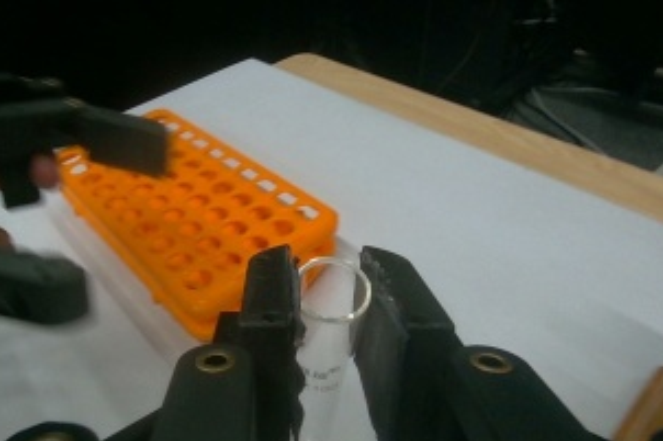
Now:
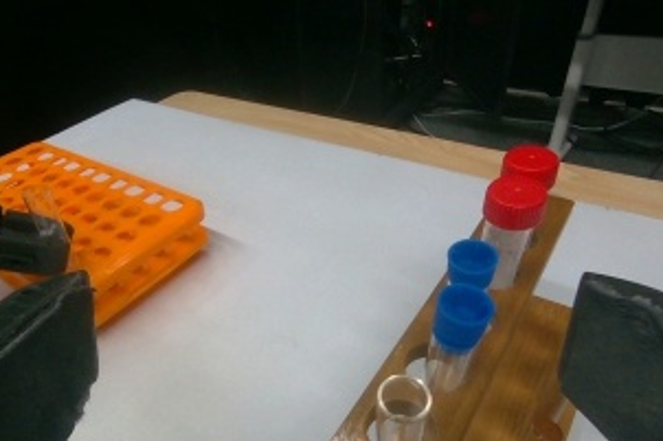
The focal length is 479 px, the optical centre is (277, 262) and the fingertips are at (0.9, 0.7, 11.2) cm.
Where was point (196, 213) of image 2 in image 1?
[331, 226]
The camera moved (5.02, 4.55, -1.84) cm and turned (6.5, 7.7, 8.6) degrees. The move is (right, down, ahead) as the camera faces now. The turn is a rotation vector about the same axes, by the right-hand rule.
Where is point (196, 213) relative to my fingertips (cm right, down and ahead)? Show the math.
Same point in image 1: (331, 226)
Lens distortion: small
Without the rotation = (331, 226) rotated by (-6.5, -7.7, -8.6) degrees = (265, 278)
Disparity in x = 265 - 196 = 69 px
Pixels from centre = 265 - 277 = -12 px
Depth = (focal length · move right - pixels from centre · move ahead) / disparity = (479 · 5.02 - (-12) · (-1.84)) / 69 = (2404.58 - 22.08) / 69 = 2382.5 / 69 = 34.5 cm
Right of the camera = (x - centre x) · depth / focal length = (196 - 277) · 34.5 / 479 = -5.8 cm
Down from the camera = (y - centre y) · depth / focal length = (213 - 262) · 34.5 / 479 = -3.5 cm
From the fingertips = (right, down, depth) - fingertips = (-5.8, -3.5, 34.5) - (0.9, 0.7, 11.2) = (-6.7, -4.2, 23.3) cm
Is that point where the fingertips would close? no
